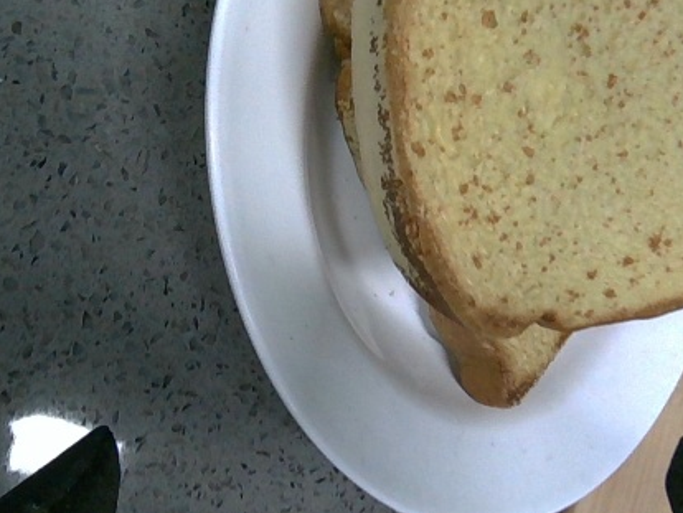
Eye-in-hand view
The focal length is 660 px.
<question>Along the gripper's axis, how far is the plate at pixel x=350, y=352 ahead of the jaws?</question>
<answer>Around 5.1 centimeters forward.</answer>
